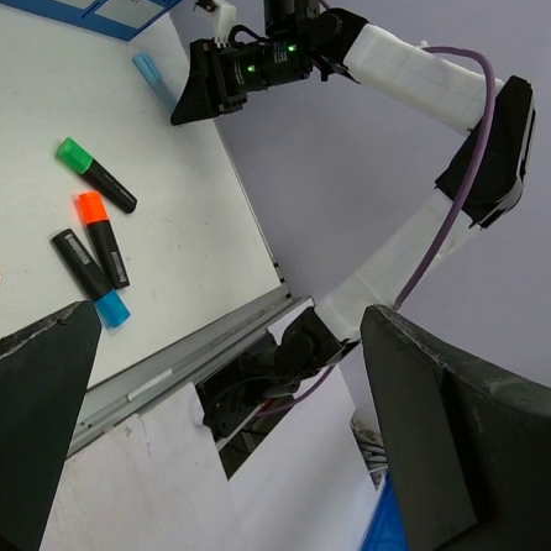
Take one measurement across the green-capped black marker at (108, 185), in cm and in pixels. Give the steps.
Real size: about 10.5 cm
Edge pixels: (61, 144), (135, 208)
Apparent size = sqrt((135 - 61)^2 + (208 - 144)^2) = 98 px
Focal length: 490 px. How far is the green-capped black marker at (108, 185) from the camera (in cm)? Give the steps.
Depth = focal length * real size / apparent size = 490 * 10.5 / 98 = 52.5 cm
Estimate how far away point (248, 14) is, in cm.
84.4
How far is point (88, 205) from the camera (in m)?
0.50
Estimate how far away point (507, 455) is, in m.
0.07
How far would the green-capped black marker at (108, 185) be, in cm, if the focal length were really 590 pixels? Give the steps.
Depth = focal length * real size / apparent size = 590 * 10.5 / 98 = 63.2 cm
